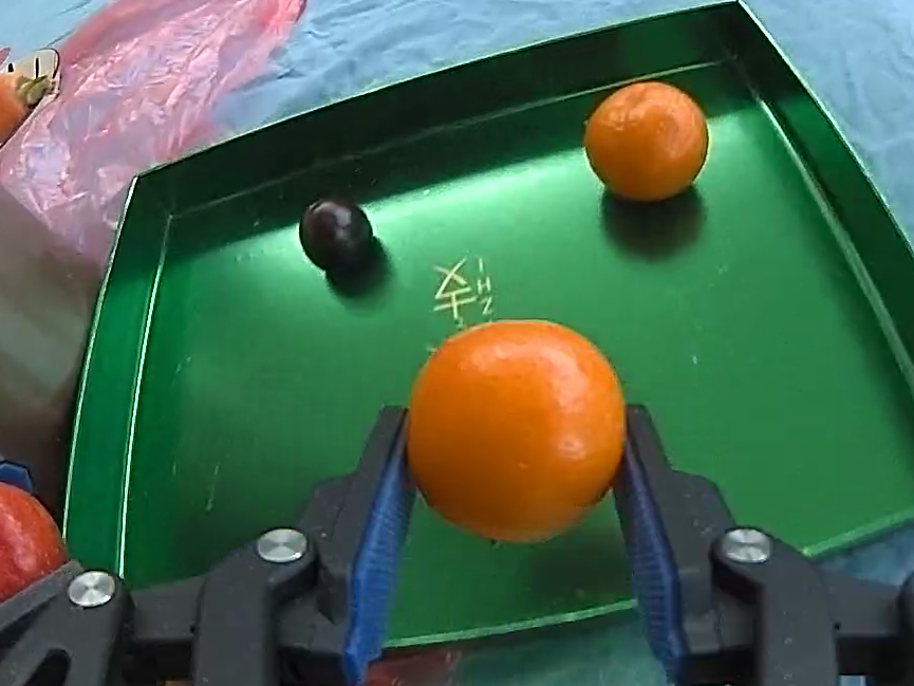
**First claim: the smooth round orange located at column 516, row 410 is closer to the camera than the long orange carrot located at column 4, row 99. Second claim: the long orange carrot is closer to the camera than the smooth round orange located at column 516, row 410. Which should be rejected, the first claim or the second claim?**
The second claim.

**Is the x-value of the long orange carrot larger than that of the smooth round orange located at column 516, row 410 in the image?**
No.

**Suppose the long orange carrot gets carried past the smooth round orange located at column 516, row 410 to its far side. Would it go right or left across the image?**
Right.

